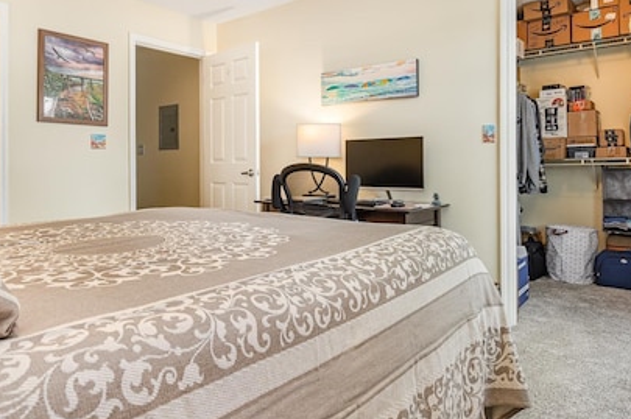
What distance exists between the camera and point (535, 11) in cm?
424

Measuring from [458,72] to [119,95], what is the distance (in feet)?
9.32

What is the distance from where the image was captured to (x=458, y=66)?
10.9 feet

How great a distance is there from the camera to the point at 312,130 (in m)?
3.83

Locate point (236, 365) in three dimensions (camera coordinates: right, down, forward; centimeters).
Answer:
(-13, 24, 75)

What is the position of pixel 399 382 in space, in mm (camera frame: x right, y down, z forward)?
(197, 407, 1144)

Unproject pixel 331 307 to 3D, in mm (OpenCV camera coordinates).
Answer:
(30, 198, 967)

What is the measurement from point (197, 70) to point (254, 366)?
5279 millimetres

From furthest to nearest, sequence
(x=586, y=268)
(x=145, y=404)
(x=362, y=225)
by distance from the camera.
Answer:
(x=586, y=268) > (x=362, y=225) > (x=145, y=404)

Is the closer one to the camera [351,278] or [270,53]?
[351,278]

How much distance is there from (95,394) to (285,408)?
13.8 inches

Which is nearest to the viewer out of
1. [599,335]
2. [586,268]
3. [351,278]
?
[351,278]

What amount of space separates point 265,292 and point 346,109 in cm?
320

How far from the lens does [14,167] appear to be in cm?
337

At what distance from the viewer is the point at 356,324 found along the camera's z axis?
3.35 feet

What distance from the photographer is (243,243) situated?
1393mm

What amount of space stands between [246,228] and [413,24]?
8.29 feet

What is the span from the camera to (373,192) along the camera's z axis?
3.78m

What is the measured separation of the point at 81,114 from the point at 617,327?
13.7ft

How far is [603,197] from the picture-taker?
14.6ft

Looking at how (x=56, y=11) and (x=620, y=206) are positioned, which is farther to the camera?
(x=620, y=206)

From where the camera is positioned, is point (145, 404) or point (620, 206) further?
point (620, 206)

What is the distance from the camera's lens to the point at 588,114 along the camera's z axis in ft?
14.3
